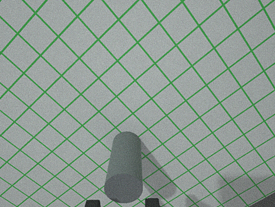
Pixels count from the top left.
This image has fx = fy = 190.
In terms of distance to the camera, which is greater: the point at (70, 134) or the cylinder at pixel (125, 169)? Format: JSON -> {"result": "point at (70, 134)"}
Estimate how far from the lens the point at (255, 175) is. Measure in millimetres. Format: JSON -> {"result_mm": 195}
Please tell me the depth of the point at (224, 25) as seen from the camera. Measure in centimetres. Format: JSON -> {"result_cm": 14}
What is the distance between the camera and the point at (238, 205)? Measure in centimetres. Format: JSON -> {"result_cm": 21}
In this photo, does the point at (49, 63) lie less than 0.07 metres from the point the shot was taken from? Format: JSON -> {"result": false}
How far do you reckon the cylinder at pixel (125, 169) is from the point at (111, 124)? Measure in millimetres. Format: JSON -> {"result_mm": 52}
